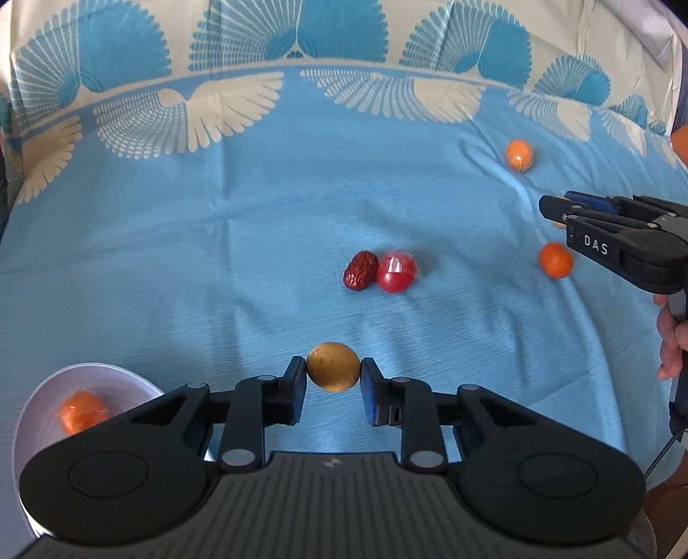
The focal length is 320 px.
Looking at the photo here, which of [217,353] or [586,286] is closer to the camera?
[217,353]

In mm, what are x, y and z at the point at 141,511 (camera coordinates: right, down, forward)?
(-34, 40, 38)

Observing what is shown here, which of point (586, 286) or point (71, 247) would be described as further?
point (586, 286)

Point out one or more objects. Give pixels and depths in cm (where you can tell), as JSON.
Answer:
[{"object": "tan round fruit", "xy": [334, 367], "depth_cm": 13.9}, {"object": "blue cloth", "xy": [215, 267], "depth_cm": 25.0}, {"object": "wrinkled red date", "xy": [360, 271], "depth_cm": 24.0}, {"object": "white plate", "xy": [30, 434]}, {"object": "red round fruit", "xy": [397, 273], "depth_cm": 23.4}]

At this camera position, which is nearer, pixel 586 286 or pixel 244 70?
pixel 586 286

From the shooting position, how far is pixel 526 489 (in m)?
0.04

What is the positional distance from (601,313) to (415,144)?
0.28 m

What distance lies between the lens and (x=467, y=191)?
0.30 m

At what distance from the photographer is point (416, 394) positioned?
0.09m

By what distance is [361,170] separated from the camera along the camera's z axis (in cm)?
30.4

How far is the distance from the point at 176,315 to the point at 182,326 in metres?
0.01

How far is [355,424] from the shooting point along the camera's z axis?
0.20m

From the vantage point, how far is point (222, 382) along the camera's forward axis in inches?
8.33

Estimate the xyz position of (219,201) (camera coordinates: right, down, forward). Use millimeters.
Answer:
(-107, -80, 277)

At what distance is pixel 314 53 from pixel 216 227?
11.80 inches

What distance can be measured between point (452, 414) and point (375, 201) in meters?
0.23

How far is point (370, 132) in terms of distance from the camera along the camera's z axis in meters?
0.33

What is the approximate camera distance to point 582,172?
0.35 meters
